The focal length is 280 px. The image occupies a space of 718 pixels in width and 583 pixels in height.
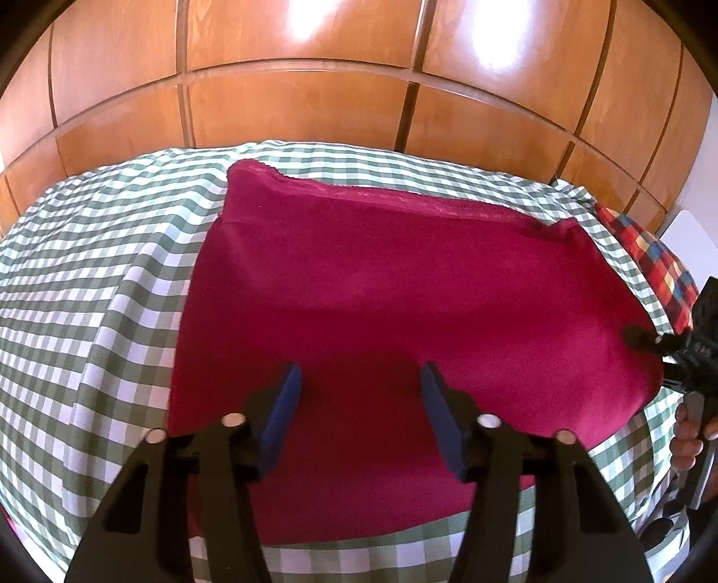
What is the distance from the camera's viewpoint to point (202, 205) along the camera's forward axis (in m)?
0.24

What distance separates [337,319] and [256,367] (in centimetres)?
4.8

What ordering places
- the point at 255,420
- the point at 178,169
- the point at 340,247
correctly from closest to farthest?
1. the point at 255,420
2. the point at 340,247
3. the point at 178,169

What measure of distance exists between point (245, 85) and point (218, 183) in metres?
0.21

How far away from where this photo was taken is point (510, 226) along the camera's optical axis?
0.23 m

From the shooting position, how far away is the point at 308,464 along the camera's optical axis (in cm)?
10.1

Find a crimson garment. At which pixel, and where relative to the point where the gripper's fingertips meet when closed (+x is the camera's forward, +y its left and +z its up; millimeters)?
(395, 296), offset (25, -21, 37)

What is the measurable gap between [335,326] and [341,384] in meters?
0.03

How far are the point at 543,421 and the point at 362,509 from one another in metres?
0.11

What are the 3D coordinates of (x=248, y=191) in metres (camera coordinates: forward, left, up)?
(0.182, 0.081, 0.080)

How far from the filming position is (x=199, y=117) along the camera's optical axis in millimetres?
333

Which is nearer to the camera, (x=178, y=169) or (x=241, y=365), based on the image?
(x=241, y=365)

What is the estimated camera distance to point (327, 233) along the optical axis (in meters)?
0.18

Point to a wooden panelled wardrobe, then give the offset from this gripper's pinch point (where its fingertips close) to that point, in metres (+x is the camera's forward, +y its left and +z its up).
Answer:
(314, 89), offset (0.206, 0.068, 0.364)

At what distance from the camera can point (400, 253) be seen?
17.4cm

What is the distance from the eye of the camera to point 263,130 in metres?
0.38

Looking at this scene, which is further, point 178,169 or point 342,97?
point 342,97

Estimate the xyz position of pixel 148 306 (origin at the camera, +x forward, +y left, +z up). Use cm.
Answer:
(16.1, 15.4, -0.4)

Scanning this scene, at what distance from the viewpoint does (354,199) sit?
0.668 feet

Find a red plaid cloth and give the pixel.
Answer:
(651, 265)
